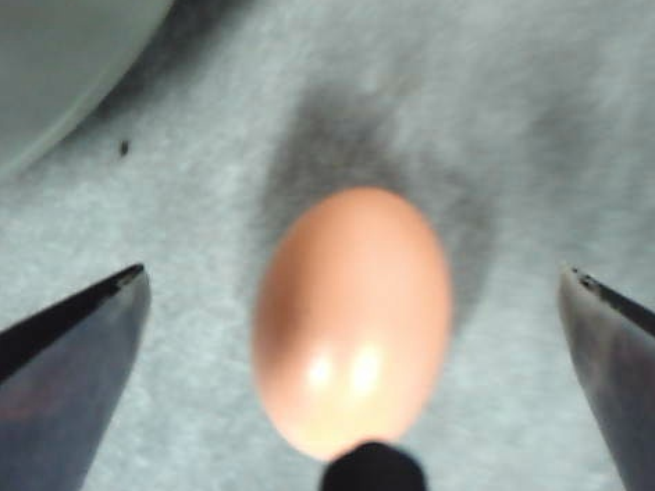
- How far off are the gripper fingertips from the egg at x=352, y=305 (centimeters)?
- Close to 1.0 centimeters.
